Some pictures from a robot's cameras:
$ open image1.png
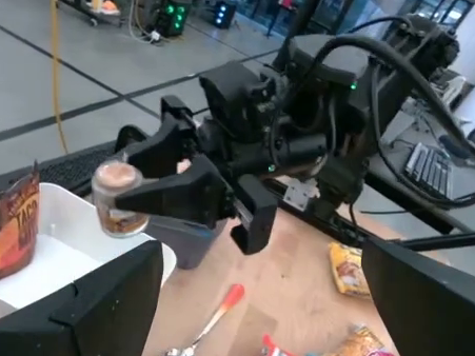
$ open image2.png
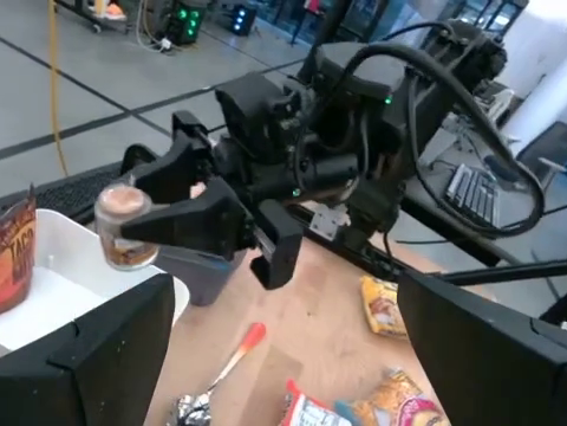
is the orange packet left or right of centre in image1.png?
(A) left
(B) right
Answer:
A
